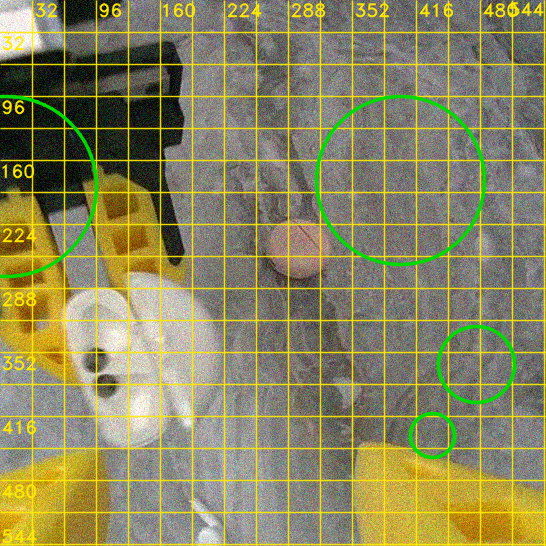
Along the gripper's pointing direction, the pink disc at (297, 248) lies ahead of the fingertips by 30.4cm.
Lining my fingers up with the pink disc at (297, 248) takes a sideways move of 5.3cm to the right.
